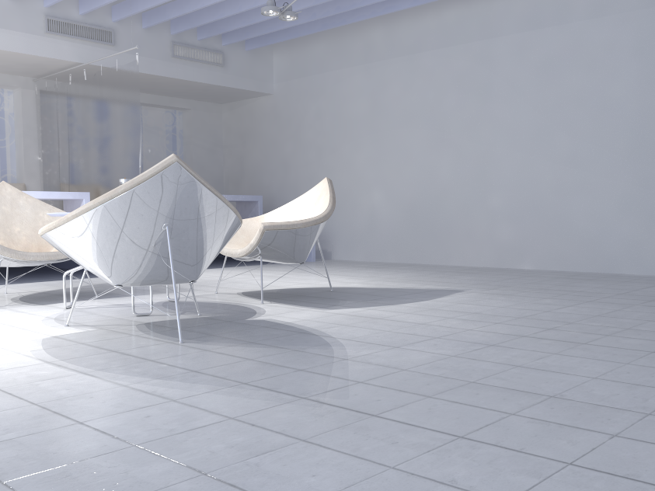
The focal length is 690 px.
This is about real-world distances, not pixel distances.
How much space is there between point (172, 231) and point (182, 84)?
209 inches

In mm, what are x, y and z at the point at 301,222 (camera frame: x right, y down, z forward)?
(-148, -131, 3968)

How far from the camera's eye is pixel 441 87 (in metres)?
6.89

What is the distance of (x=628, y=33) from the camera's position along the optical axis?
18.7 ft

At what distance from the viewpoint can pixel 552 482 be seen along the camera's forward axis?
1300mm

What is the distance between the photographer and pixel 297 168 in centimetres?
828

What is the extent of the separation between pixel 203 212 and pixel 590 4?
4.45m

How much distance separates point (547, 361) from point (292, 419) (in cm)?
107

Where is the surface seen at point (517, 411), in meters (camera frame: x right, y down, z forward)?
(0.48, 0.42, 1.77)

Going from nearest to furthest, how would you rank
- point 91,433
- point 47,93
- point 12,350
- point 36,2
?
point 91,433
point 12,350
point 36,2
point 47,93

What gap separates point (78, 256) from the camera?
9.47ft

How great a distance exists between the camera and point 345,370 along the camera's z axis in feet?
7.33

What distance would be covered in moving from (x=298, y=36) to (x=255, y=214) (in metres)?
2.06

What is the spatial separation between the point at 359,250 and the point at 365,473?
250 inches

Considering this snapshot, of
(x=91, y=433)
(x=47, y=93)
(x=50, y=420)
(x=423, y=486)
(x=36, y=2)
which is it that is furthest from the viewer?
(x=47, y=93)

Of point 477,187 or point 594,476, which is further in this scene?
point 477,187

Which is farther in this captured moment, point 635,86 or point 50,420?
point 635,86

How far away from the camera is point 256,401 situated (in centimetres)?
187

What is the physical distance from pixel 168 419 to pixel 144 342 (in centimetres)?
112

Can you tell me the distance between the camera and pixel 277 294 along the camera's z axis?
14.5ft

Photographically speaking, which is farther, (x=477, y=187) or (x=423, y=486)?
(x=477, y=187)

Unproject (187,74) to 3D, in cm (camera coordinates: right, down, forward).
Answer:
(-153, -187, 755)

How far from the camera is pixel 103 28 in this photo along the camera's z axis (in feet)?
22.2
